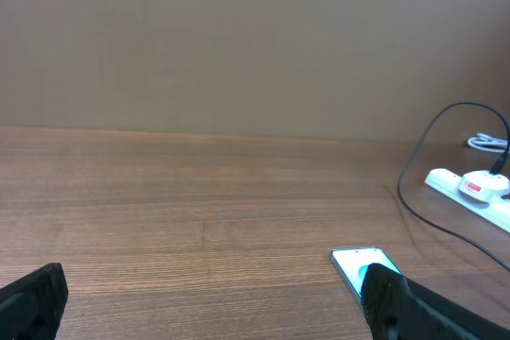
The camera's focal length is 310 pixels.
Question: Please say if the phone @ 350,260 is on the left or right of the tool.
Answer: right

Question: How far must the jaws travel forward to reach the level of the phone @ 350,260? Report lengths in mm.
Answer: 194 mm

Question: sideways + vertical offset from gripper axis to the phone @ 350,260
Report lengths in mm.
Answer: 150 mm right, 170 mm down

